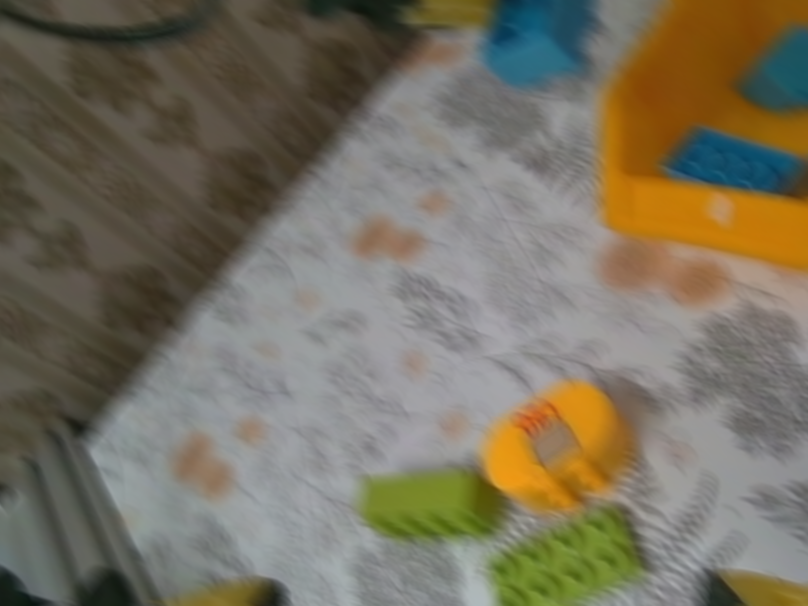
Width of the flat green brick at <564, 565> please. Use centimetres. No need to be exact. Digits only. 3
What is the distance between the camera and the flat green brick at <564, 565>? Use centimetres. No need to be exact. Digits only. 28
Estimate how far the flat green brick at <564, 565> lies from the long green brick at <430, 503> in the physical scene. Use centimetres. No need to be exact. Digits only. 7
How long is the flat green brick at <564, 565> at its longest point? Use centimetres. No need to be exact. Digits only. 6
